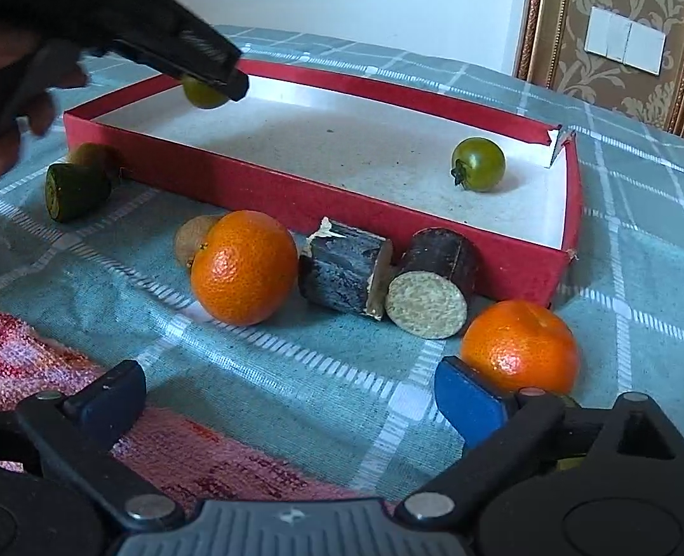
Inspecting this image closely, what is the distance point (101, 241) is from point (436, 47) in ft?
2.728

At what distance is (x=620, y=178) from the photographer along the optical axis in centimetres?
36.1

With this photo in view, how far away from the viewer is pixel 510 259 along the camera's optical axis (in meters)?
0.195

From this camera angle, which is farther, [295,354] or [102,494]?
[295,354]

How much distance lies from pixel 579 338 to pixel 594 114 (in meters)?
0.455

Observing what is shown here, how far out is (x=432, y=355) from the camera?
0.598 ft

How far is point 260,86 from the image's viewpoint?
393 millimetres

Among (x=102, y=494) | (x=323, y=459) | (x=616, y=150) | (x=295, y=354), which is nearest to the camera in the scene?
(x=102, y=494)

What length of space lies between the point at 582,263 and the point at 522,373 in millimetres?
134

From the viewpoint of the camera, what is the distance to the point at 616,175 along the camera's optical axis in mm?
363

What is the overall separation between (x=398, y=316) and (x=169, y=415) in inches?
3.79

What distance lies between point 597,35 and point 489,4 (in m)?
0.220

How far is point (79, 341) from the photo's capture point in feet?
0.536

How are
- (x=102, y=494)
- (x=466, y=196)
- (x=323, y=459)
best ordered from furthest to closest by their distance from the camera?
(x=466, y=196)
(x=323, y=459)
(x=102, y=494)

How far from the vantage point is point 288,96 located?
38.8 cm

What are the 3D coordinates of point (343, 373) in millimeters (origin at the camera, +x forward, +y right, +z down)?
(169, 1, 34)

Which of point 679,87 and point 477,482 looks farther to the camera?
point 679,87

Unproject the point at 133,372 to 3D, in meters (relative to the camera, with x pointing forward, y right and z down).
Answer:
(0.115, -0.054, 0.026)

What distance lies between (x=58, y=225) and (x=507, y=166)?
299 millimetres

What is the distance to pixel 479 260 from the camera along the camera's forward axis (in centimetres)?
20.0

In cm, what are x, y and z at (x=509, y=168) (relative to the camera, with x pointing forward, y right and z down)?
(32.5, 12.3, -7.7)

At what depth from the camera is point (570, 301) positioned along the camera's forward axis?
0.714ft

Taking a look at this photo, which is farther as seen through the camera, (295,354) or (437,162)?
(437,162)
